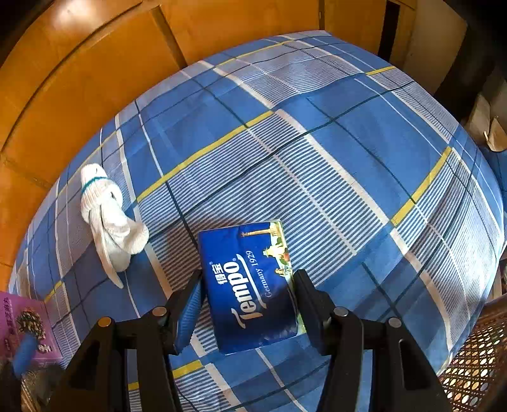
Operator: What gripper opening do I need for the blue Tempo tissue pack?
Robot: 4.7 cm
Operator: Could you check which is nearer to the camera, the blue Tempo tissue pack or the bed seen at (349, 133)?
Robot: The blue Tempo tissue pack
